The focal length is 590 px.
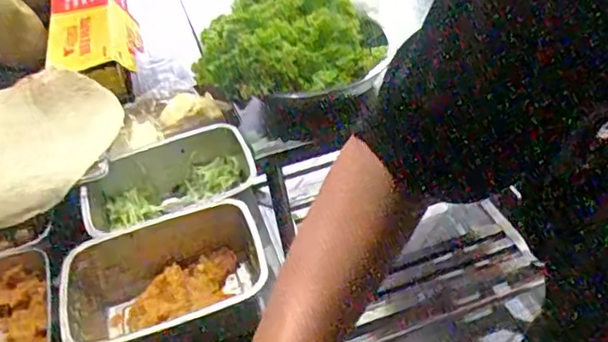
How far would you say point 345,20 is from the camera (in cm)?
78.8

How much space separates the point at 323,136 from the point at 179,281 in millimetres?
298

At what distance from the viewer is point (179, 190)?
2.403 feet

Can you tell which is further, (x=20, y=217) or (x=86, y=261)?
(x=20, y=217)

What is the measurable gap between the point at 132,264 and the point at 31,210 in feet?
0.45

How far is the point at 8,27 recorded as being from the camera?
1138mm

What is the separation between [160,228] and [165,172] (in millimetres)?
134

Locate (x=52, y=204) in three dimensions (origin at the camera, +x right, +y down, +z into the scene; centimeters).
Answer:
(-27.8, 3.7, 65.5)

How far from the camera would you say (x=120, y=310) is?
2.030ft

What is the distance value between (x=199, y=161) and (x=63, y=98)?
0.23 m

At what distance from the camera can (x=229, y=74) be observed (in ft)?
2.52

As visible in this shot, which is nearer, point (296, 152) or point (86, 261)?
point (86, 261)

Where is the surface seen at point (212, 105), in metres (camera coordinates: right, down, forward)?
(-0.120, -0.086, 0.770)

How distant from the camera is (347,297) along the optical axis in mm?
341

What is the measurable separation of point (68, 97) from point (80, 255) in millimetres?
308

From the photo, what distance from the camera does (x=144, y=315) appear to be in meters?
0.59

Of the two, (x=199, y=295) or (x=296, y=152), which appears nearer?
(x=199, y=295)

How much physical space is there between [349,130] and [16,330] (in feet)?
1.52

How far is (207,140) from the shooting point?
2.361 feet

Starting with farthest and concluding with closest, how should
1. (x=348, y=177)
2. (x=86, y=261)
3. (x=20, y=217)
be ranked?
(x=20, y=217) → (x=86, y=261) → (x=348, y=177)

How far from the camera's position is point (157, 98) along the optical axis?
2.612 ft

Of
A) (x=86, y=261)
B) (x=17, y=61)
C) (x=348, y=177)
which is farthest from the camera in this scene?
(x=17, y=61)

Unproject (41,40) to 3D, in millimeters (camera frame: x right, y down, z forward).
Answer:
(-535, -265, 1203)
